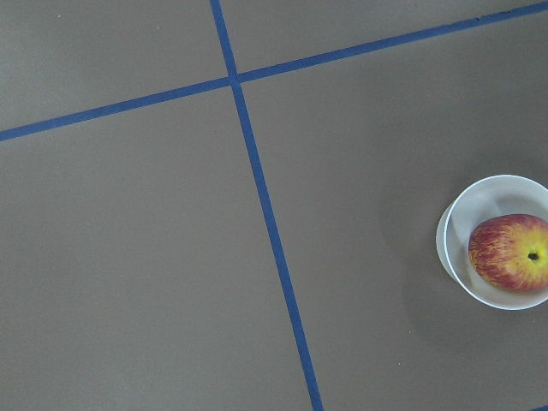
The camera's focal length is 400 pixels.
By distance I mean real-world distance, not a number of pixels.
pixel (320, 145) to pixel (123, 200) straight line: 20.5 centimetres
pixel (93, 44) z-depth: 41.0 centimetres
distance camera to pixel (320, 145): 40.5 centimetres
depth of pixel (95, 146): 40.1 centimetres
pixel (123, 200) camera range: 39.7 centimetres
